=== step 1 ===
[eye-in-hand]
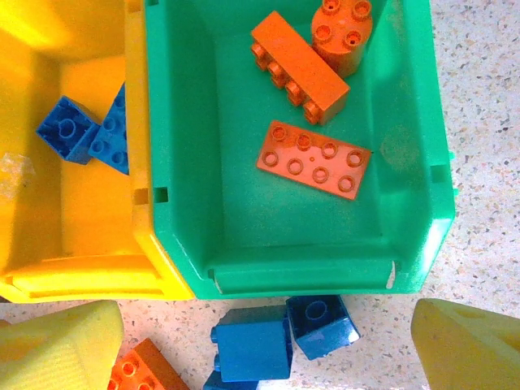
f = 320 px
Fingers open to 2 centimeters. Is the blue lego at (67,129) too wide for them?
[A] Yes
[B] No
A
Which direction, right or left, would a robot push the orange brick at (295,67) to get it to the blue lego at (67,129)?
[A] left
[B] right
A
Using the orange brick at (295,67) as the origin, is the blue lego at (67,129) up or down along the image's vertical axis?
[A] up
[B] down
B
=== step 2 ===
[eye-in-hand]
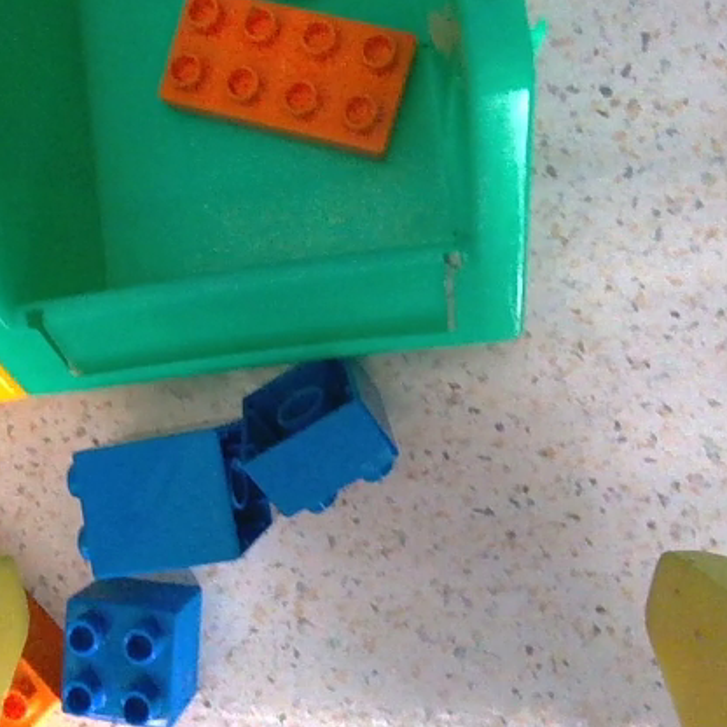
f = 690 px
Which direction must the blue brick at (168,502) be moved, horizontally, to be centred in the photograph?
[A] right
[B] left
A
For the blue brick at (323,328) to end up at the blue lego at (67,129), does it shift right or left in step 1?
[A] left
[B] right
A
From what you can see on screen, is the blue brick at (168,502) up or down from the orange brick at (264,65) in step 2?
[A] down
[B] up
A
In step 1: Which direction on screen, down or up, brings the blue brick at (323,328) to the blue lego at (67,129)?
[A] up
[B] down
A
